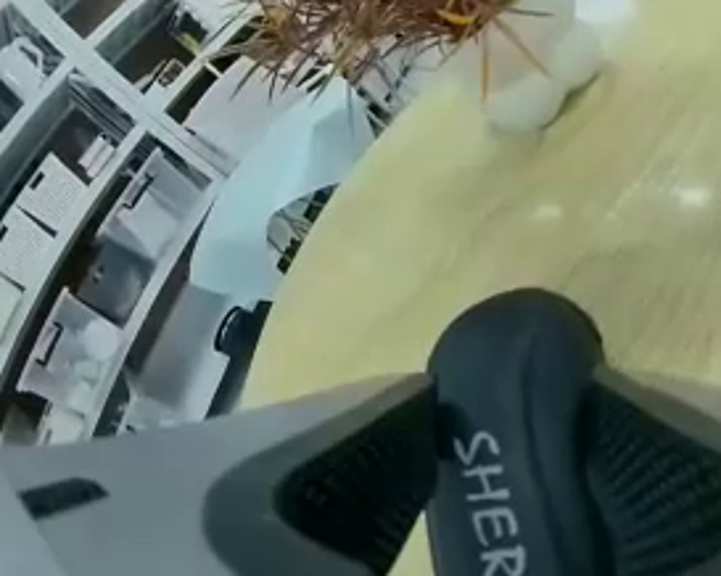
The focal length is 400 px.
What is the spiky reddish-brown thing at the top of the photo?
A plant, real or artificial

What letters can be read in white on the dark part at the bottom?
SHER

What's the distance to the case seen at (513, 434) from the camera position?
about 4.3 in

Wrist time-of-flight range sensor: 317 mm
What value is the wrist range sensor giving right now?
317 mm

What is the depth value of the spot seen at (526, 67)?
about 7.1 in

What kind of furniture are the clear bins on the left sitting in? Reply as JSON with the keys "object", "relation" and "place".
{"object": "clear bins", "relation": "in", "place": "shelving unit"}

